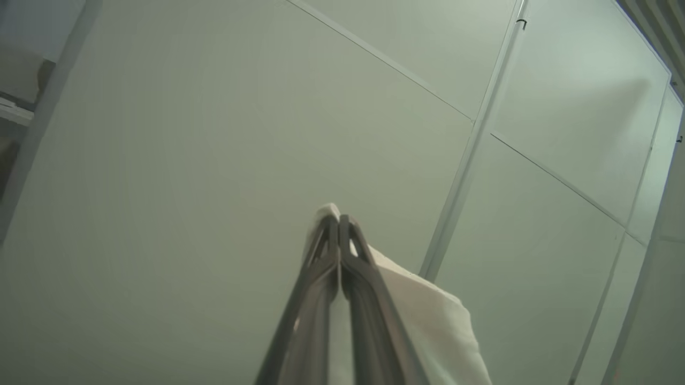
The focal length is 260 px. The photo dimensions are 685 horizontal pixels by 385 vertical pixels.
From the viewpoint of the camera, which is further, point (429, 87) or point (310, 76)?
point (429, 87)

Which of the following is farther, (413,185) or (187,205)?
(413,185)

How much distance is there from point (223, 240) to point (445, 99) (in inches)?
22.97

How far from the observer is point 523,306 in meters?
0.750

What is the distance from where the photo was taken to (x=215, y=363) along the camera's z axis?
51.9 centimetres

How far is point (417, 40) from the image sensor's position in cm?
58.4

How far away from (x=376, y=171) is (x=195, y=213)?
373mm

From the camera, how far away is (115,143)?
43.4 centimetres

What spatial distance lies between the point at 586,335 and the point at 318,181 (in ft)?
3.469

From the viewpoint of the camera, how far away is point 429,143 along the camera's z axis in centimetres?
61.9

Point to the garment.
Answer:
[428, 316]

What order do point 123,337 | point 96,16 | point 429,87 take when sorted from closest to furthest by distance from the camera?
point 96,16 < point 123,337 < point 429,87

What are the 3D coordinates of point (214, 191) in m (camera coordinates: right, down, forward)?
(-0.236, -0.025, 0.489)

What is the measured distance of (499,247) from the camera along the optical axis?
707 millimetres

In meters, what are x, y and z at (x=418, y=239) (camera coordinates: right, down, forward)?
(0.187, 0.084, 0.635)

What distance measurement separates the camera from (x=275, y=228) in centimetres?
53.0

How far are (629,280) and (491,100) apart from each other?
883mm

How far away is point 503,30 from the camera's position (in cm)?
65.4
